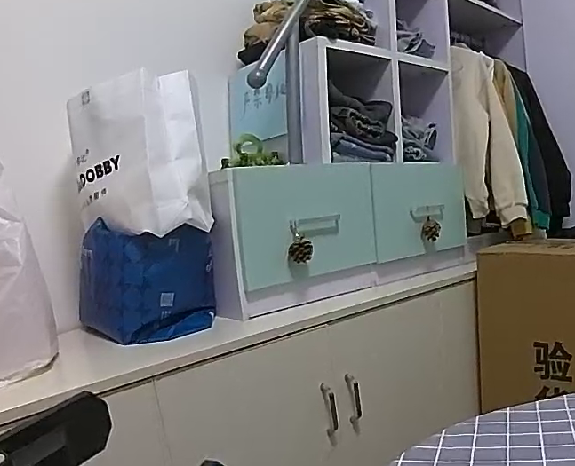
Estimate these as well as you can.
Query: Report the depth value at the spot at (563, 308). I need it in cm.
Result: 116.7 centimetres
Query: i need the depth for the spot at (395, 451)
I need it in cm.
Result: 117.7 centimetres
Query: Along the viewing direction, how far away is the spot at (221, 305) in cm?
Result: 112.7 centimetres
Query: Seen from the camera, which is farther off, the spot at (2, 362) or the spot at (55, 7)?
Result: the spot at (55, 7)
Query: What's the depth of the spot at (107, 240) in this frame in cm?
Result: 101.2 centimetres
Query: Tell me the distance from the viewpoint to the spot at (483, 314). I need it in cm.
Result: 134.0 centimetres
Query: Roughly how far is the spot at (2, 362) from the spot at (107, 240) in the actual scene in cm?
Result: 31.0 centimetres
